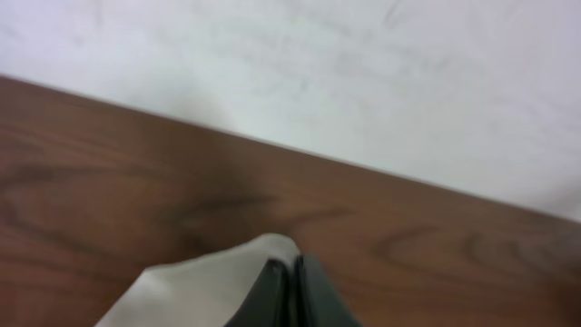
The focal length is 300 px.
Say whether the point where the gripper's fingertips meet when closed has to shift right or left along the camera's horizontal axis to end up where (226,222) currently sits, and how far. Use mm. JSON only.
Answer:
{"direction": "left", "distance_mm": 53}

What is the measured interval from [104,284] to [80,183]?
7.8 cm

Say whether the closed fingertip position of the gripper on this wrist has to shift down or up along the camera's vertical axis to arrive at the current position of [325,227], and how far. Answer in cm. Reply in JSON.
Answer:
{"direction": "down", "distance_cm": 2.7}

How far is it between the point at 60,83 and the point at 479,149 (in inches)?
16.99

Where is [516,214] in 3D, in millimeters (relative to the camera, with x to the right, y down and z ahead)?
(334, 77, 433)

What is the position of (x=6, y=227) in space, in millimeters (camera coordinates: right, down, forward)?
(-177, 40, 181)

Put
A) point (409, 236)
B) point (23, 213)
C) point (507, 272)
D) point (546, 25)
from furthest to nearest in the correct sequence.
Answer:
point (507, 272)
point (409, 236)
point (546, 25)
point (23, 213)

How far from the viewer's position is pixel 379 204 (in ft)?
1.07

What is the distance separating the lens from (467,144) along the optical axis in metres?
0.34

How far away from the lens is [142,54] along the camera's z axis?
0.769 feet

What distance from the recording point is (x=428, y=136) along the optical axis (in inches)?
12.68

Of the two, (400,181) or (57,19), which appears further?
(400,181)

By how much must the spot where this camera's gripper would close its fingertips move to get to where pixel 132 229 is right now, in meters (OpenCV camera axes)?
(-0.113, 0.014, 0.115)

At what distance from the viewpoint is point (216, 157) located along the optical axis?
277 millimetres

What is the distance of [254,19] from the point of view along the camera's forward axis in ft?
0.71

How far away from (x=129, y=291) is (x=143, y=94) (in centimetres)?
16.5

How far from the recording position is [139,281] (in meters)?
0.19

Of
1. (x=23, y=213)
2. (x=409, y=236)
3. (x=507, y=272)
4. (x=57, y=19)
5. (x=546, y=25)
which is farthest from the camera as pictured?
(x=507, y=272)

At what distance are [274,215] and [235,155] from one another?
71mm

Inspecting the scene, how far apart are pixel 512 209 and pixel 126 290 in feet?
1.65

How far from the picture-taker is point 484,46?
24.5 cm

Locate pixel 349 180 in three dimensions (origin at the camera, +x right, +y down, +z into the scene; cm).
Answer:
(6.5, 1.9, 33.1)

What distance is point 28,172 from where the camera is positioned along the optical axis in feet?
0.67

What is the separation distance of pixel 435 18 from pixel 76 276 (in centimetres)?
30.7

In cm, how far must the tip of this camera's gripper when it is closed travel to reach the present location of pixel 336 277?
17.5

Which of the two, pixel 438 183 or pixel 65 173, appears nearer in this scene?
pixel 65 173
